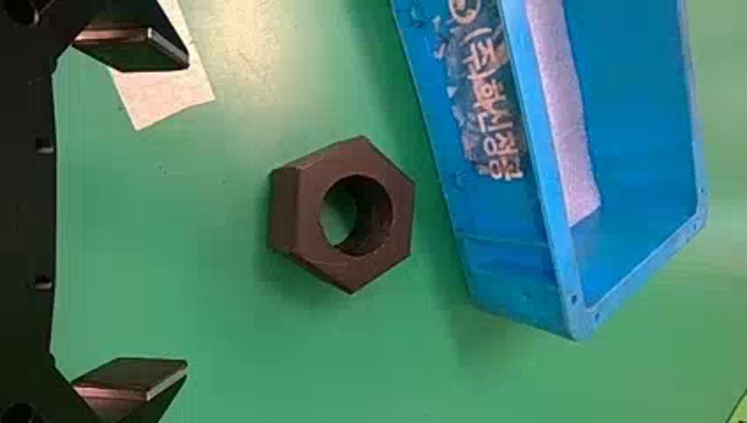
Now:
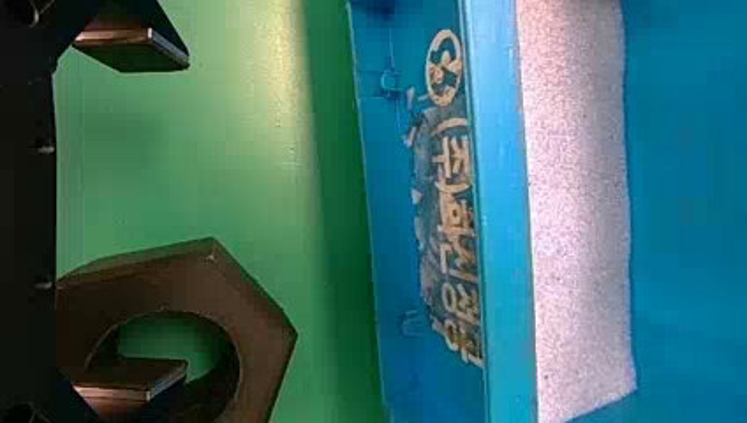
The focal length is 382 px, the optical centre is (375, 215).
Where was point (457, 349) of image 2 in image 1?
[501, 176]
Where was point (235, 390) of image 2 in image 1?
[391, 219]
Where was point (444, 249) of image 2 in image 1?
[482, 116]
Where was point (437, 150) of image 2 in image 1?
[467, 54]
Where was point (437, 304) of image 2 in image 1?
[481, 154]
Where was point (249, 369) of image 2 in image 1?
[396, 204]
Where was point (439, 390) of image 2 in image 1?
[491, 212]
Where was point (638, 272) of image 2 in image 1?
[590, 123]
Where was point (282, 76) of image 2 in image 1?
[347, 25]
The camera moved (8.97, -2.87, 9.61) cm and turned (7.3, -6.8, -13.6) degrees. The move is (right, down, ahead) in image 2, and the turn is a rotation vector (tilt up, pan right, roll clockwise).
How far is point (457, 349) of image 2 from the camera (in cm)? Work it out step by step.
Same point in image 1: (501, 176)
Lens distortion: small
With the camera's turn undone = (501, 176) rotated by (-7.3, 6.8, 13.6) degrees = (553, 261)
Shift in x = 553 − 457 = 96 px
Pixels from centre = 553 − 375 = 178 px
Depth = (focal length × move right − pixels from centre × move ahead) / shift = (382 × 8.97 − 178 × 9.61) / 96 = (3426.54 − 1710.58) / 96 = 1715.96 / 96 = 17.9 cm
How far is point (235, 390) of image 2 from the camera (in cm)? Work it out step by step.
Same point in image 1: (391, 219)
Lens distortion: small
With the camera's turn undone = (391, 219) rotated by (-7.3, 6.8, 13.6) degrees = (430, 277)
Shift in x = 430 − 235 = 195 px
Pixels from centre = 430 − 375 = 55 px
Depth = (focal length × move right − pixels from centre × move ahead) / shift = (382 × 8.97 − 55 × 9.61) / 195 = (3426.54 − 528.55) / 195 = 2897.99 / 195 = 14.9 cm
